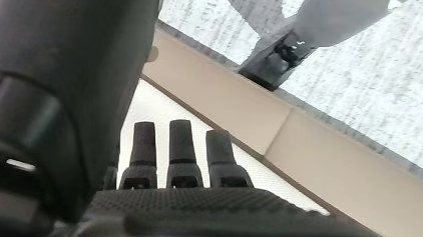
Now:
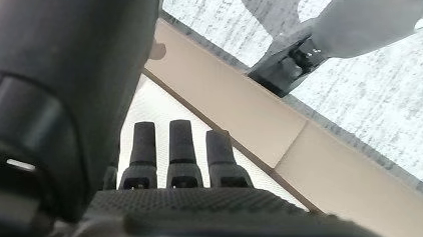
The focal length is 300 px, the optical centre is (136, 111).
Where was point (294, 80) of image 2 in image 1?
[281, 74]
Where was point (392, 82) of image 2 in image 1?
[375, 69]
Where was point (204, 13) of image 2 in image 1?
[191, 15]
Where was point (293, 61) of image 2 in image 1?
[279, 56]
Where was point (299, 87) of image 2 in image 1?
[287, 80]
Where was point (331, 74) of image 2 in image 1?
[316, 65]
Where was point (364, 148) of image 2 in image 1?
[354, 134]
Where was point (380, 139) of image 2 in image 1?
[369, 125]
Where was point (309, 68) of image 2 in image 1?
[295, 62]
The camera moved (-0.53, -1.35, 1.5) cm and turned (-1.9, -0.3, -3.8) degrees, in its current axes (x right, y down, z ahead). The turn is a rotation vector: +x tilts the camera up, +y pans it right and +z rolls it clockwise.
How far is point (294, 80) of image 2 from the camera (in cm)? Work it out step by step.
Same point in image 1: (281, 74)
Lens distortion: small
With the camera's turn undone = (281, 74) rotated by (1.9, 0.3, 3.8) degrees = (286, 74)
Disparity in x = 286 − 294 = -8 px, too small to triangulate
Depth by eye ≈ 50.8 cm
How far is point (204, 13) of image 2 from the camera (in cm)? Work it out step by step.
Same point in image 1: (191, 15)
Lens distortion: small
With the camera's turn undone = (191, 15) rotated by (1.9, 0.3, 3.8) degrees = (200, 8)
Disparity in y = 8 − 13 = -5 px, too small to triangulate
Depth by eye ≈ 57.1 cm
